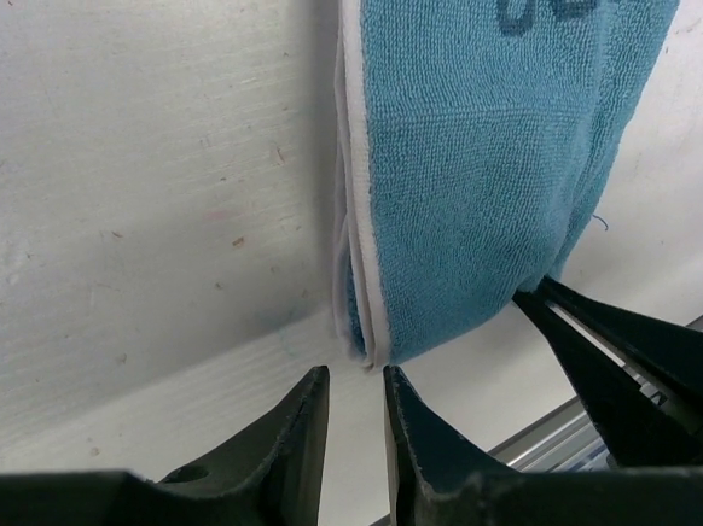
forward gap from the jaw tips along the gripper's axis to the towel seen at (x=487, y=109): 0.06 metres
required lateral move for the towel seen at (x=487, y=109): Right
